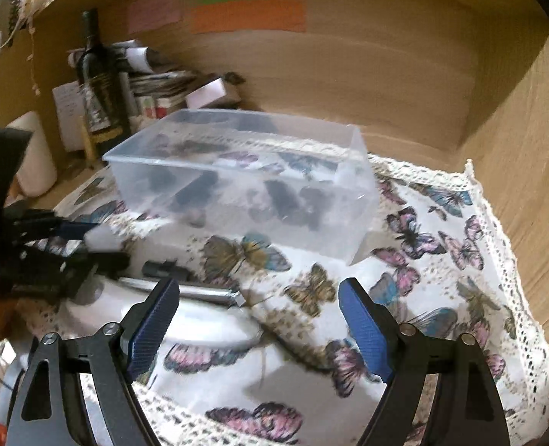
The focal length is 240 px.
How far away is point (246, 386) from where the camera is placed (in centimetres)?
12.2

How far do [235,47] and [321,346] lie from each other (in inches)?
17.82

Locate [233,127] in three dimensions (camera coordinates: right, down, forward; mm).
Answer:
(-59, -140, 321)

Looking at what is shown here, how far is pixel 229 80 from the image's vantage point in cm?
35.0

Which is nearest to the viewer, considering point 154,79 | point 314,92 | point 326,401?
point 326,401

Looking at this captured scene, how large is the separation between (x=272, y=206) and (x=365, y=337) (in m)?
0.126

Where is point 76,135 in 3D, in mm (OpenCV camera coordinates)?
(-404, -182, 332)

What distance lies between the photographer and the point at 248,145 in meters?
0.362

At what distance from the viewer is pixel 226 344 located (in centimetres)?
13.0

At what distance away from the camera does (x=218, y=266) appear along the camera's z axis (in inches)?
7.59

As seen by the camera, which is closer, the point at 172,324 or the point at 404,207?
the point at 172,324

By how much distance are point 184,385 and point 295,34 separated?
0.466m

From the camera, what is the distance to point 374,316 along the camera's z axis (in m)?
0.079

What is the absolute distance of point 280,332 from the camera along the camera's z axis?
15.4cm

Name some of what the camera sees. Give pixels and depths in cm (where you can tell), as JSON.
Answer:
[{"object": "black adapter", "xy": [165, 269], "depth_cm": 18.3}, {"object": "clear plastic box", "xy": [356, 196]}, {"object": "dark wine bottle", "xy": [100, 81], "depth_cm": 23.5}, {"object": "white cylinder", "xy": [35, 154]}, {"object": "butterfly-print cloth", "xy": [436, 273], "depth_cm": 19.5}, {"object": "metal bar", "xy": [195, 292], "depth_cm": 16.4}]

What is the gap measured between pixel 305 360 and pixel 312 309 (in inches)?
1.64

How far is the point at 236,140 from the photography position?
360 mm

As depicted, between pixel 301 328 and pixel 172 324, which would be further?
pixel 301 328
